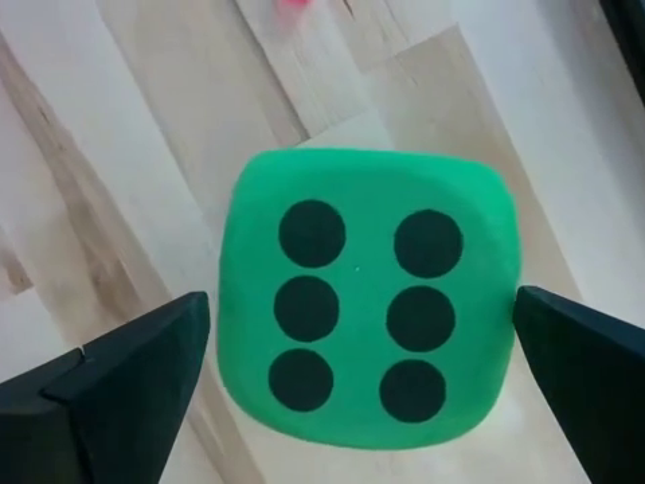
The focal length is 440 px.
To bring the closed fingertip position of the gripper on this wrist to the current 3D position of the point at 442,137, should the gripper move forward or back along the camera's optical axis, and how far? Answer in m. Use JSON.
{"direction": "forward", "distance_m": 0.071}

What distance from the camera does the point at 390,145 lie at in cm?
18.3

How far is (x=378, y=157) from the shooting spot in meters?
0.105

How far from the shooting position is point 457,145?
7.10 inches

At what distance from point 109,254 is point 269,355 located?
12.4 cm

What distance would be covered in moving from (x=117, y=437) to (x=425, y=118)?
0.515 feet

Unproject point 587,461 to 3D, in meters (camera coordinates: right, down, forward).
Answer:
(0.051, 0.042, 0.082)

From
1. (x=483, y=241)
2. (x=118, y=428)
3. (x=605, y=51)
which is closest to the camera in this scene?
(x=118, y=428)

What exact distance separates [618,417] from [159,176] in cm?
18.1

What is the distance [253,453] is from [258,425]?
0.014m

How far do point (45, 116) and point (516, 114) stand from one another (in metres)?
0.203

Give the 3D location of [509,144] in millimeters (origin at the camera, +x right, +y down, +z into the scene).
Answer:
(77, -40, 178)

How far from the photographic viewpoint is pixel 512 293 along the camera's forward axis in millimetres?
105

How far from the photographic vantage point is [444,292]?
0.105m

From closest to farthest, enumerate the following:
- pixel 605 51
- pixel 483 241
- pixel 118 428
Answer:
pixel 118 428 < pixel 483 241 < pixel 605 51

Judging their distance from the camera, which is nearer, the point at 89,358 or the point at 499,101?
the point at 89,358

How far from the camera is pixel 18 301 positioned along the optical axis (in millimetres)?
205

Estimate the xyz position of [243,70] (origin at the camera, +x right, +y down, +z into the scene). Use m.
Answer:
(-0.033, -0.072, 0.185)

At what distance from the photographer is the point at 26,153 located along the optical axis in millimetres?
197

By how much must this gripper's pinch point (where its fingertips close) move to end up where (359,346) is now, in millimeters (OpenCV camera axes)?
(-3, 7, -2)

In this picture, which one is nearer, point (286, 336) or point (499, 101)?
point (286, 336)

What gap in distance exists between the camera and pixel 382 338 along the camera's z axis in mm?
107

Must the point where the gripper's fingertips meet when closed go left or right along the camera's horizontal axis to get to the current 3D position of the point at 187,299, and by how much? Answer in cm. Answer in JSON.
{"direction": "left", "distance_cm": 4.3}

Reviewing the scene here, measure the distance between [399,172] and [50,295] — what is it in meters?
0.180

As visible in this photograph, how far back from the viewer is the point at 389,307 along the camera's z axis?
0.348 feet

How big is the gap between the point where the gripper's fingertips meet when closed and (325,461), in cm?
12.3
